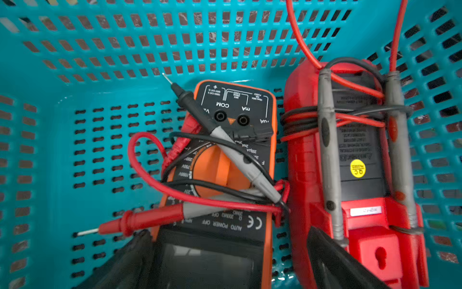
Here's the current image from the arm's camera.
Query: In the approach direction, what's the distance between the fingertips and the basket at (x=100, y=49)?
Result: 7.7 centimeters.
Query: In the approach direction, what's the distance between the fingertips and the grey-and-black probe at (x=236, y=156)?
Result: 2.5 centimeters.
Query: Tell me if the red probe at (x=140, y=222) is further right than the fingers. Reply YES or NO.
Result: NO.
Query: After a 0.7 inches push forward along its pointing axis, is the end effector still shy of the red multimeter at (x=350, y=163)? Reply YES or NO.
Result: YES.
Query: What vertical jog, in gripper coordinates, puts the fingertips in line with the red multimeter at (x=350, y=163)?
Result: 2.3 centimeters up.
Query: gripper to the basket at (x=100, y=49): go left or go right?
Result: Left.
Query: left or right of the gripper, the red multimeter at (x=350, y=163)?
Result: Right.
